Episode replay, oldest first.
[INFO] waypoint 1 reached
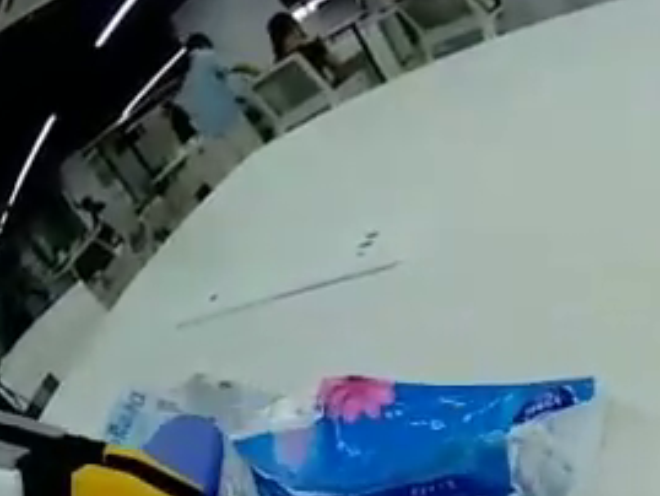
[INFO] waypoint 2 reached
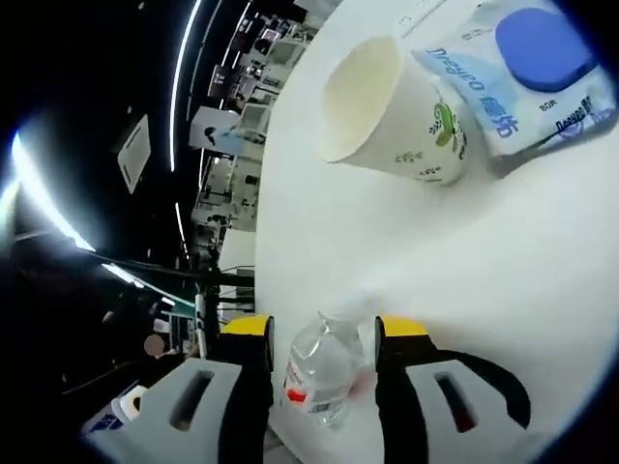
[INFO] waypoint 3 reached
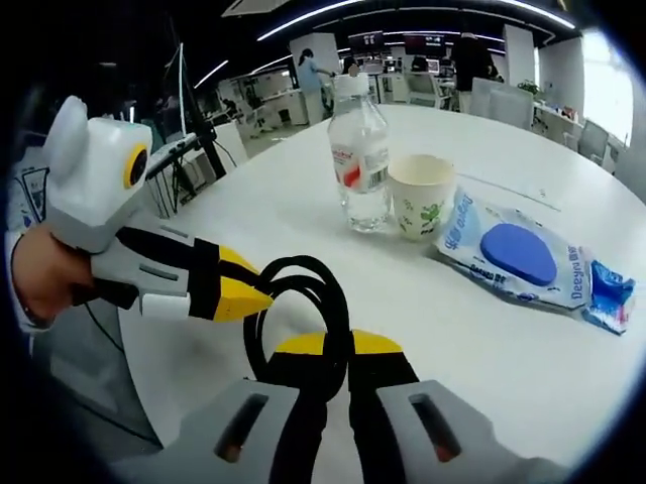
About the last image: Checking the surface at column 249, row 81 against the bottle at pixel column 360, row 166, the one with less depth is the bottle at pixel column 360, row 166.
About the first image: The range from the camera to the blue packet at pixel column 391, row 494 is 149 mm.
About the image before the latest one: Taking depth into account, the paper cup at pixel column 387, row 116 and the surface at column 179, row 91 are 5342 mm apart.
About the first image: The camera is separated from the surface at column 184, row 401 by 327 mm.
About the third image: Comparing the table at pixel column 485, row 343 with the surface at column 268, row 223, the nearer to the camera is the table at pixel column 485, row 343.
